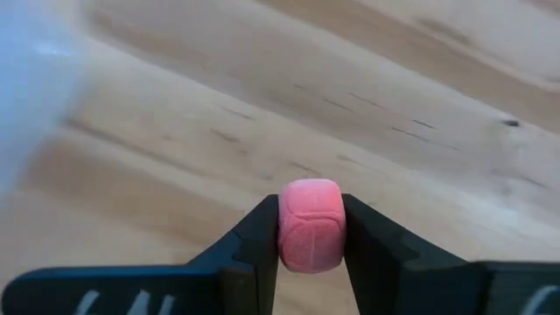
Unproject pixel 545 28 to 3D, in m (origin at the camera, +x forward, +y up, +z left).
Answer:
(0.125, 0.058, -0.116)

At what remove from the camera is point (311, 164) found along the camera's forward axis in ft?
0.48

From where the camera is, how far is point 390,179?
0.482 feet

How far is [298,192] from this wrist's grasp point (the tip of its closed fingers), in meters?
0.02

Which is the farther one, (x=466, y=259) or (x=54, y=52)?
(x=466, y=259)

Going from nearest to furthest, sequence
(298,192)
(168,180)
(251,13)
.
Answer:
1. (298,192)
2. (251,13)
3. (168,180)

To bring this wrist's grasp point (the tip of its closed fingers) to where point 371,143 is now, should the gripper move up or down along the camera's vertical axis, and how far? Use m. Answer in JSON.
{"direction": "up", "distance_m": 0.027}

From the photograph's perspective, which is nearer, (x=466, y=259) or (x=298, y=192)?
(x=298, y=192)

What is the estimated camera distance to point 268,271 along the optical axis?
0.07 meters

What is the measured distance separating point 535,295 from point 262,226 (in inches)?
2.23

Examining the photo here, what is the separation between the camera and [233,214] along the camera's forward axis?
15.5 cm

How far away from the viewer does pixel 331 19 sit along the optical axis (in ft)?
0.42

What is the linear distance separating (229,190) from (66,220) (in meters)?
0.10

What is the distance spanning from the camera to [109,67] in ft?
0.44

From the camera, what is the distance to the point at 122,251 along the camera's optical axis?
0.16 metres

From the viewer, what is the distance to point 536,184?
145 mm

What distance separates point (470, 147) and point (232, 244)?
13.1 cm

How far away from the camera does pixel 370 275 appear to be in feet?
0.24

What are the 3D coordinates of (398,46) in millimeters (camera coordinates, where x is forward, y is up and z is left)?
(129, 51, -52)

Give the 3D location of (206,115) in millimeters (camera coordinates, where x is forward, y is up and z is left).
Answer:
(140, 22, 38)

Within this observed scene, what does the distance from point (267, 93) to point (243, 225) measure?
77mm

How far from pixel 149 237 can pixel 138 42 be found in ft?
0.34

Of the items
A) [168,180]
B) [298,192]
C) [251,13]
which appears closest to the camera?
[298,192]

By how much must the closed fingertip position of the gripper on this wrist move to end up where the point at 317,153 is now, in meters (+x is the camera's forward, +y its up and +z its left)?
(0.035, 0.021, -0.006)

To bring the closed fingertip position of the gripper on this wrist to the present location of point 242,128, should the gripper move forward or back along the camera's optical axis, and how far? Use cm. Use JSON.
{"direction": "forward", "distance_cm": 3.2}

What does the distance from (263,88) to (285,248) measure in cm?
7.9

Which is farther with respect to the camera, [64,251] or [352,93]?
[64,251]
